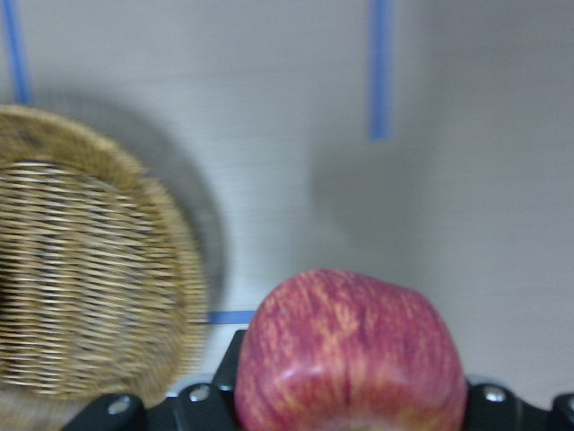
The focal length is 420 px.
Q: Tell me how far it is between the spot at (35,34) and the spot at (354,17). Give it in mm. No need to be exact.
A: 210 millimetres.
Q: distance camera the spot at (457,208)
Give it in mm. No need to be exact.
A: 288 millimetres.
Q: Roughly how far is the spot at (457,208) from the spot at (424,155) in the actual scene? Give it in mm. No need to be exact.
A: 44 millimetres.
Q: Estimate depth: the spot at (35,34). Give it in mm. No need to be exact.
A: 276 millimetres.
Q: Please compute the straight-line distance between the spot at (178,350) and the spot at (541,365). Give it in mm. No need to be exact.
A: 266 millimetres.
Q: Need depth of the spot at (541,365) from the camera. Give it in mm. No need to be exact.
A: 309 millimetres.
